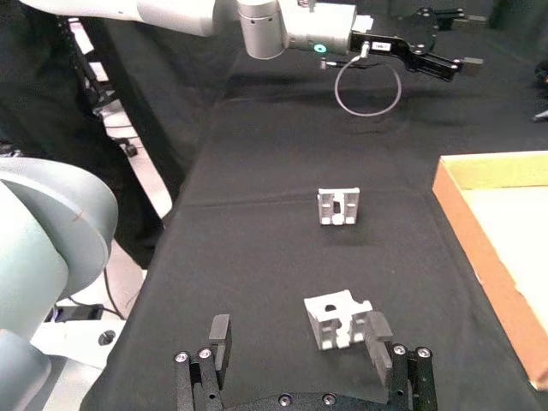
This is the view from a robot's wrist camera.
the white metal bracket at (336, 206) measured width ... 3 cm.
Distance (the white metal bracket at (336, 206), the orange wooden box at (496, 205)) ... 16 cm.
